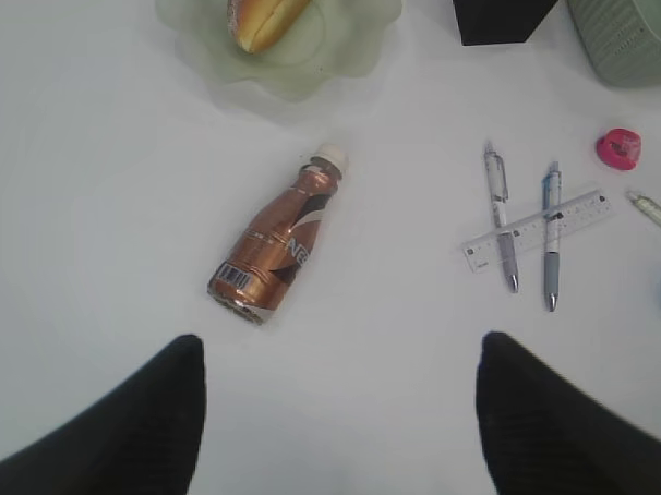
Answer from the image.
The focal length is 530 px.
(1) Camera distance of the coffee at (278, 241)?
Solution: Around 423 mm
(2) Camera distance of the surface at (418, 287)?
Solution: Around 487 mm
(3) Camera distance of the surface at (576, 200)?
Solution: Around 523 mm
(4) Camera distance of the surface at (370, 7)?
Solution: Around 510 mm
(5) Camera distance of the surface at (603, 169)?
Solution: Around 541 mm
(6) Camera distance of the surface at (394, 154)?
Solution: Around 515 mm
